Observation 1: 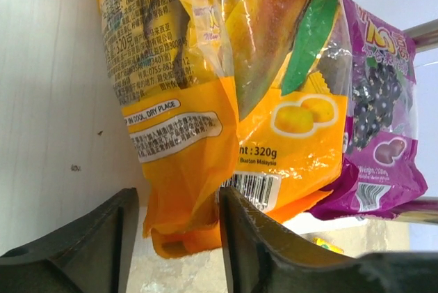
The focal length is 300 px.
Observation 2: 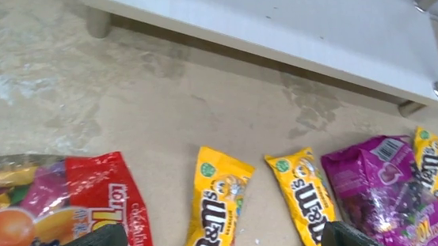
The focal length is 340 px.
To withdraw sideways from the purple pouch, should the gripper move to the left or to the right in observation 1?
left
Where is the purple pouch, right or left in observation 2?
right
